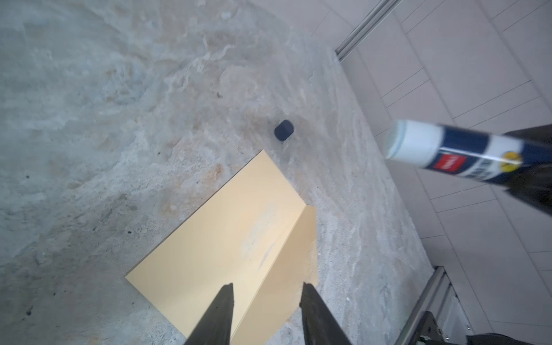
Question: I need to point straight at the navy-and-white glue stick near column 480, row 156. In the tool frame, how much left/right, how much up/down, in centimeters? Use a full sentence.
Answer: The alignment correction needed for the navy-and-white glue stick near column 480, row 156 in gripper coordinates is 11.2cm to the right and 5.5cm up.

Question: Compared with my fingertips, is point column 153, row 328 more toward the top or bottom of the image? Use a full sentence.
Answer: Point column 153, row 328 is closer to the bottom edge than the fingertips.

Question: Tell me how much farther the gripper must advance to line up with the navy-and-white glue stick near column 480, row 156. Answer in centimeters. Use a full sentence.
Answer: To be level with the navy-and-white glue stick near column 480, row 156, the gripper must still advance 3.3cm.

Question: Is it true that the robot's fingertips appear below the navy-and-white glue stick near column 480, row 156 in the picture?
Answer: Yes.

